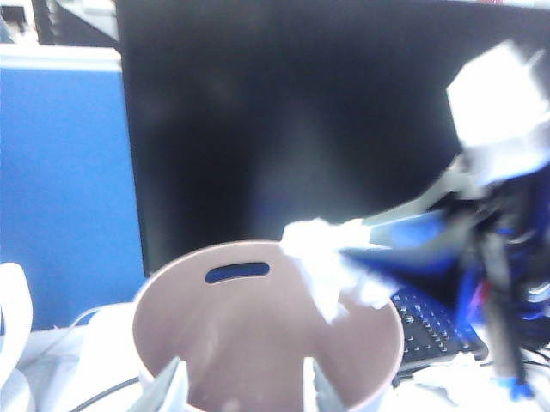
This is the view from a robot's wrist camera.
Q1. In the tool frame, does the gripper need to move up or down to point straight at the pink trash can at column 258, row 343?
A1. The gripper should go down.

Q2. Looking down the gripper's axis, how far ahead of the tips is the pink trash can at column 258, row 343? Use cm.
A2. 22.1 centimetres ahead.

